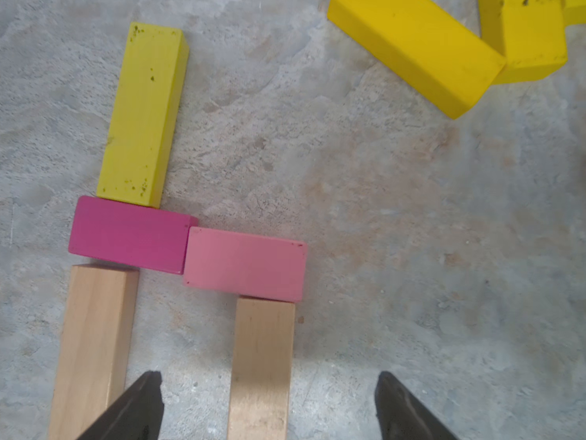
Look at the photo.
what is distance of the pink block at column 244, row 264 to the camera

13.2 cm

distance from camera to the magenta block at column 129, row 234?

12.9 cm

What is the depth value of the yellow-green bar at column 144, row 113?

13.5 cm

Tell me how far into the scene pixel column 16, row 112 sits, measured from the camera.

14.4 cm

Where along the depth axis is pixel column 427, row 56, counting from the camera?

14.7 cm

